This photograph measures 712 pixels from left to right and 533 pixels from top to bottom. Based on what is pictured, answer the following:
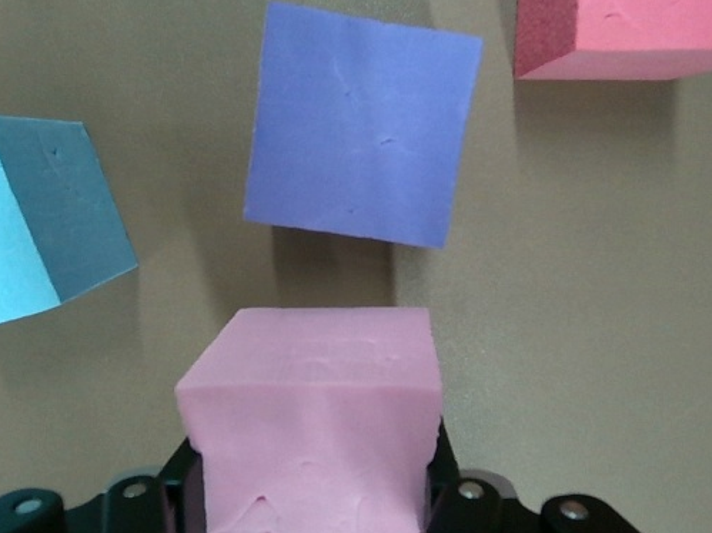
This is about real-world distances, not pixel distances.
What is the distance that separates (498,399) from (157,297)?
148mm

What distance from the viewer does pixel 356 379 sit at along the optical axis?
0.413 feet

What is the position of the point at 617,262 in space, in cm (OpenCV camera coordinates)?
(10.5, -0.1, 22.2)

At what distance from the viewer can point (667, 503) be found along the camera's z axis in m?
0.24

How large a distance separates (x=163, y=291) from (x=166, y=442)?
67 millimetres

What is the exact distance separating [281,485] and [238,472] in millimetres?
11

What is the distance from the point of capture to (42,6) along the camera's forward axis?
0.665 feet

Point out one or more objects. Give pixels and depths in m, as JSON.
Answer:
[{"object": "pink block", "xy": [314, 466], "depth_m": 0.131}]

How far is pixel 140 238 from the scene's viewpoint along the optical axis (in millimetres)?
220

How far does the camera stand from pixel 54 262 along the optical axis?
0.546 ft

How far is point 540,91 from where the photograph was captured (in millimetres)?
209

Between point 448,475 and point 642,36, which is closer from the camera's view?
point 448,475

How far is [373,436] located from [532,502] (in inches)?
5.96

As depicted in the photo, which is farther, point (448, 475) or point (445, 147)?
point (445, 147)

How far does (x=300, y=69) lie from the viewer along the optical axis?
5.89 inches

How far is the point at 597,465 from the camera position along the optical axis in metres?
0.24

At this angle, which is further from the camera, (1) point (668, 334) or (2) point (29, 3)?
(1) point (668, 334)

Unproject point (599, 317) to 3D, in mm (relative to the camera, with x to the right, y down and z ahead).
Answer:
(100, 21, 226)
